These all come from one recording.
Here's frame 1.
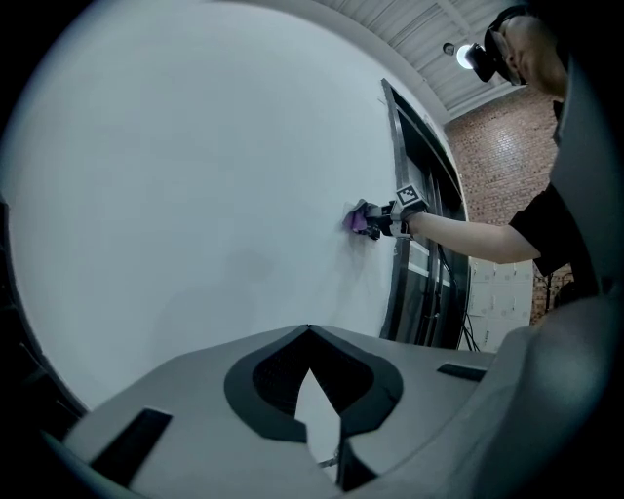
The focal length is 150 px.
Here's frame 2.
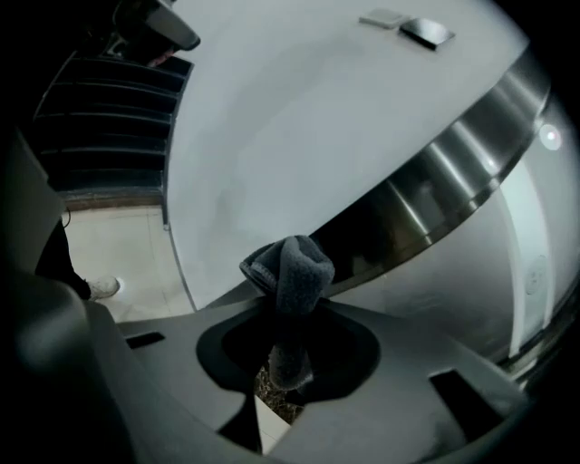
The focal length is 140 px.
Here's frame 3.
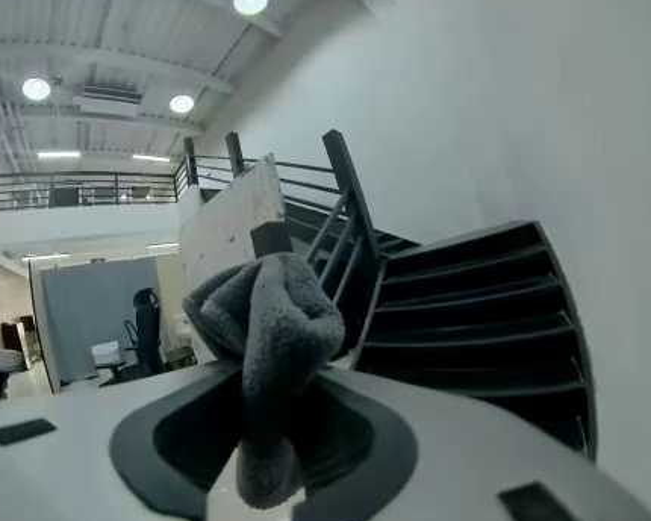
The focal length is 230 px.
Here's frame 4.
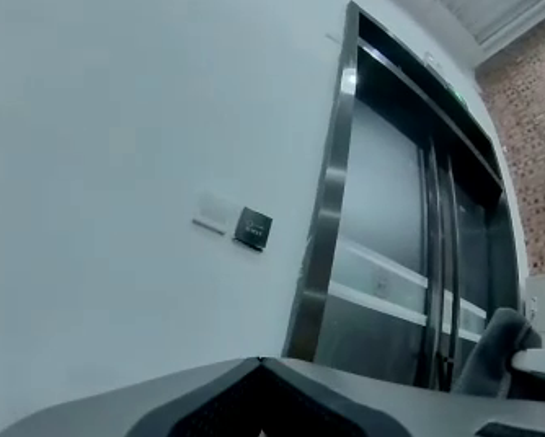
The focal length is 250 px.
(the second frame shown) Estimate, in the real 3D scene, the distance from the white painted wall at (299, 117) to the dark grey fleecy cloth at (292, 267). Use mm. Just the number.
238
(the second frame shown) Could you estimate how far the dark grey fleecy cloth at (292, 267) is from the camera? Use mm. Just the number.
77
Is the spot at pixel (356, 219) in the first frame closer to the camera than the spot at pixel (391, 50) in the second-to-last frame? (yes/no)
yes
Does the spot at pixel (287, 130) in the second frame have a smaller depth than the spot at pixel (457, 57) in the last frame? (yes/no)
yes
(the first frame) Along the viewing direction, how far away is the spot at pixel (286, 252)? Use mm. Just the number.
372
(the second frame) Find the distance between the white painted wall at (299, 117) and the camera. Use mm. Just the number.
193
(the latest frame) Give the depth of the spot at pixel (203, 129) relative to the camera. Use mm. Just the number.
619
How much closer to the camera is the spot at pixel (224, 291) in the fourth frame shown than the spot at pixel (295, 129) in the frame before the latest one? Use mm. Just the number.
2939
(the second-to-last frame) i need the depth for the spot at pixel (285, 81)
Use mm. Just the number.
3403
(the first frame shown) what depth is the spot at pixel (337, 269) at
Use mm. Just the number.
437
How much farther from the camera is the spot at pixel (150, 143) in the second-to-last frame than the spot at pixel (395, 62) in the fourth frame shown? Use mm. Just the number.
2957
